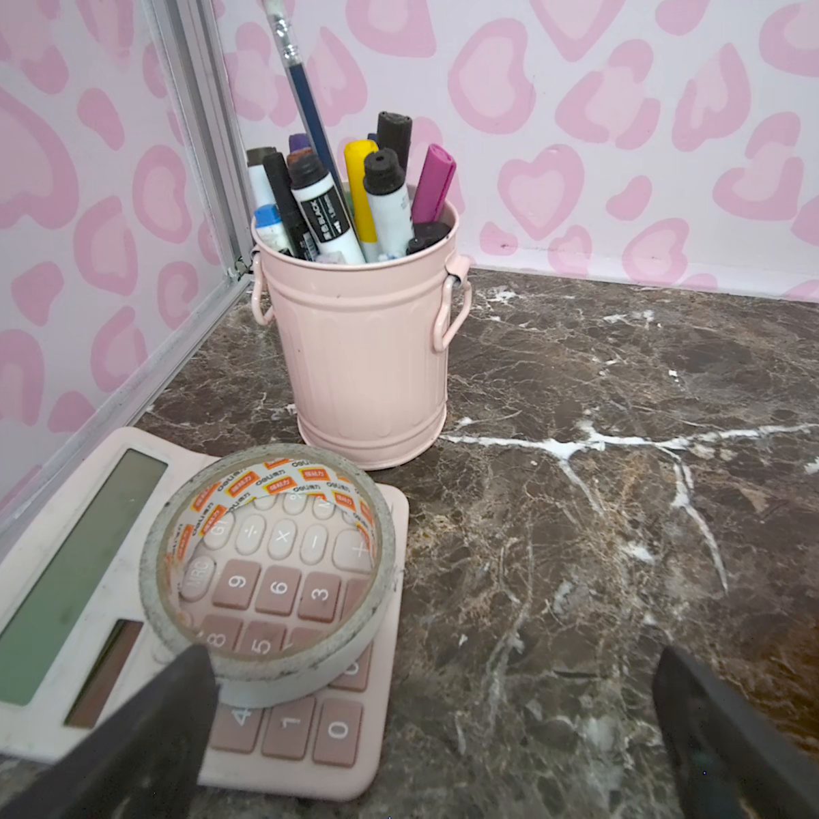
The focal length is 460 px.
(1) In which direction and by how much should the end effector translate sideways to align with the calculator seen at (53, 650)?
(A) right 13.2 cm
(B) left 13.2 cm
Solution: B
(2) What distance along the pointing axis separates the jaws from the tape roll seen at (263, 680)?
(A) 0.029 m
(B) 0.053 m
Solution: A
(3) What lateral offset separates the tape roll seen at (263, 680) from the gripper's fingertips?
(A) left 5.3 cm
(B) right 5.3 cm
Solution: A
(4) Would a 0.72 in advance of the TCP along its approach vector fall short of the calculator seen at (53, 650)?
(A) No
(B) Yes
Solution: B
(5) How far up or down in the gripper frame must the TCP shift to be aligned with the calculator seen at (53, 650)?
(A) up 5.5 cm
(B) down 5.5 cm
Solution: B
